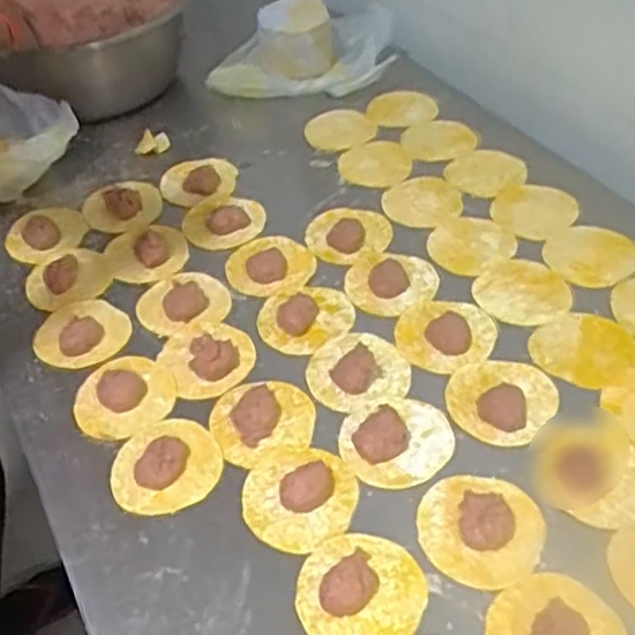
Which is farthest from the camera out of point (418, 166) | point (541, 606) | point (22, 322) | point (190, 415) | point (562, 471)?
point (418, 166)

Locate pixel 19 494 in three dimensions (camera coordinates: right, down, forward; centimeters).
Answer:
(-50.5, 29.9, 129.8)

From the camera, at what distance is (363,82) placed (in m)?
0.926

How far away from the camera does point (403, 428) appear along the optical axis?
56.8 cm

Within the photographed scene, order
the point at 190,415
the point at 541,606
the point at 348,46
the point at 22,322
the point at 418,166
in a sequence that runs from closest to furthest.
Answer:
1. the point at 541,606
2. the point at 190,415
3. the point at 22,322
4. the point at 418,166
5. the point at 348,46

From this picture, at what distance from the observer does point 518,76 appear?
96.9 centimetres

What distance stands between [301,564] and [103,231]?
0.415 m

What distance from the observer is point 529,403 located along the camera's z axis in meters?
0.592

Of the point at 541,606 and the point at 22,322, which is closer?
the point at 541,606

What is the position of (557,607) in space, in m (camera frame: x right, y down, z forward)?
(0.146, 0.176, 0.469)

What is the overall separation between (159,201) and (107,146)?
0.447 feet

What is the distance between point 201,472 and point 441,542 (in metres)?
0.181

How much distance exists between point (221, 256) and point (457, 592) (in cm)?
38.8

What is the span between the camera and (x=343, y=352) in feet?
2.126

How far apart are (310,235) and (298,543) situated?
0.324 metres

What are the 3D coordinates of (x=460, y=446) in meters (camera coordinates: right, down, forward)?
(0.106, 0.096, 0.575)

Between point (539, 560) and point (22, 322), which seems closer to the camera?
point (539, 560)

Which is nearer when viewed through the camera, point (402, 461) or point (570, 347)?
point (402, 461)

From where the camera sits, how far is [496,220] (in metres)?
0.748

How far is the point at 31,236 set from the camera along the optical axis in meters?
0.768

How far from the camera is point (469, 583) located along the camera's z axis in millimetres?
498

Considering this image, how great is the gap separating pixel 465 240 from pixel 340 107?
0.275m

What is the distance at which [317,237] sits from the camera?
745 millimetres
